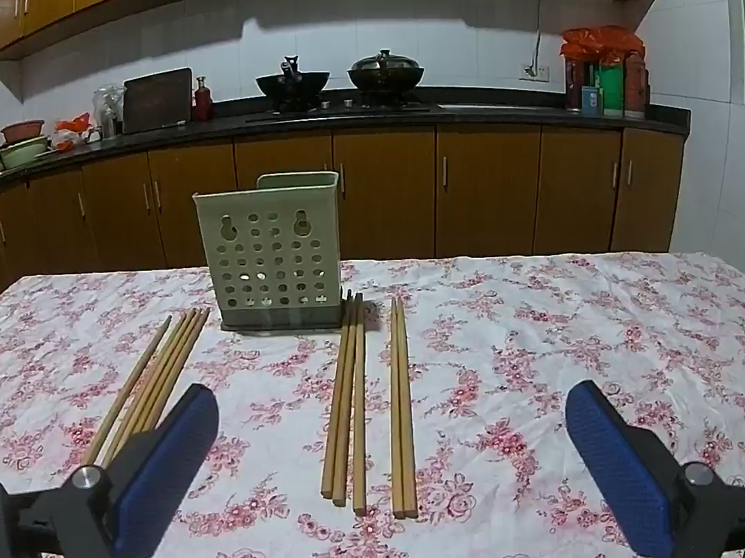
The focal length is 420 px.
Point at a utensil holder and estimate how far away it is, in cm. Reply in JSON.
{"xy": [273, 237], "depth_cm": 36.9}
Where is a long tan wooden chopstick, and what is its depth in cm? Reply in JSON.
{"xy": [141, 363], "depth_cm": 34.0}
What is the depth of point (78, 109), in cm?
178.6
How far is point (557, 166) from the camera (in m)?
1.550
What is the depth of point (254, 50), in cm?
179.3
